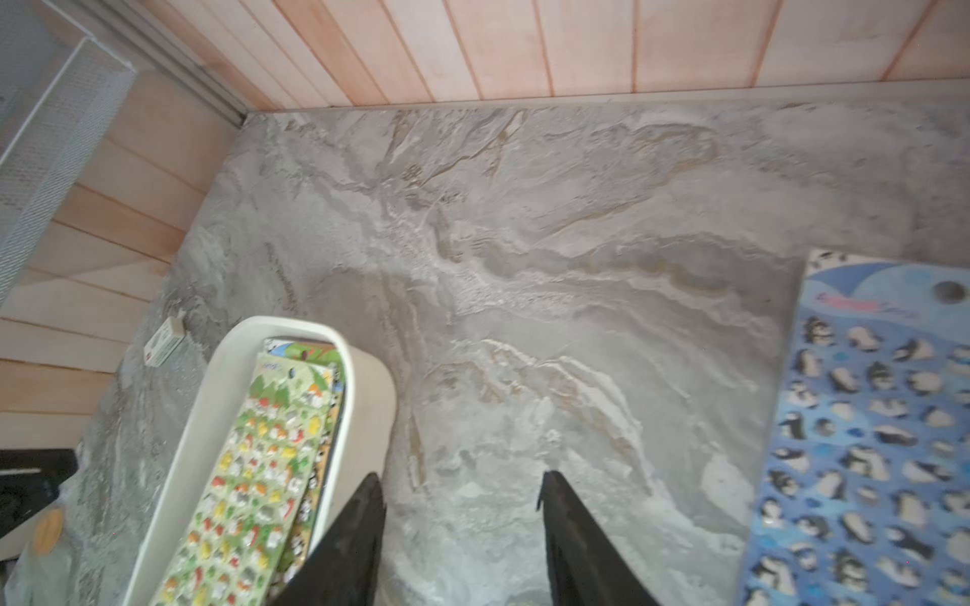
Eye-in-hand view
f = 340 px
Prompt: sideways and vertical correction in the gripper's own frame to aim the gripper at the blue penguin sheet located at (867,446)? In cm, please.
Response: right: 17.8; down: 3.5

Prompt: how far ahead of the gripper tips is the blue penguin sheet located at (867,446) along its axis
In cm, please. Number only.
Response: 4.8

